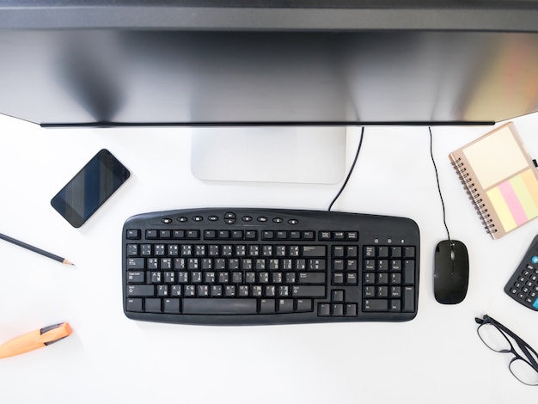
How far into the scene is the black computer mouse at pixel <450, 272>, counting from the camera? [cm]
109.2cm, roughly.
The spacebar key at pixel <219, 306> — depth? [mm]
Around 1068mm.
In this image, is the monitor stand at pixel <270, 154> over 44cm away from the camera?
Yes.
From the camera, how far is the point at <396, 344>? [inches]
Its depth is about 43.4in.
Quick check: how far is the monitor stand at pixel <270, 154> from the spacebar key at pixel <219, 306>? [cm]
Estimated: 23.7cm.
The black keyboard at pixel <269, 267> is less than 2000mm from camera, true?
Yes.
